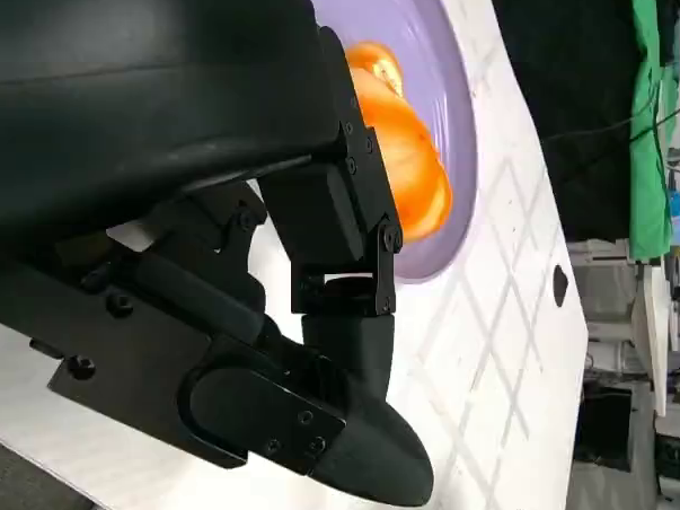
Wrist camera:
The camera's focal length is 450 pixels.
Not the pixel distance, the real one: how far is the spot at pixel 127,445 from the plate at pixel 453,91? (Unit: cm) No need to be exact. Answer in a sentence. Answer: The 3D distance between the spot at pixel 127,445 and the plate at pixel 453,91 comes to 31 centimeters.
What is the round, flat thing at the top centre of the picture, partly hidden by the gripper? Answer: A purple plate.
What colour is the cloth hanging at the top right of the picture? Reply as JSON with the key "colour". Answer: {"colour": "green"}
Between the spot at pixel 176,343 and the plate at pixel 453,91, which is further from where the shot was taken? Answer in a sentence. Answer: In this photo, of the plate at pixel 453,91 and the spot at pixel 176,343, the more distant one is the plate at pixel 453,91.
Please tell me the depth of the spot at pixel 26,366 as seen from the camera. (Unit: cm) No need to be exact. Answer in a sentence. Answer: The spot at pixel 26,366 has a depth from the camera of 13 centimeters.
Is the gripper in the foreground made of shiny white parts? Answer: No, its parts are black.
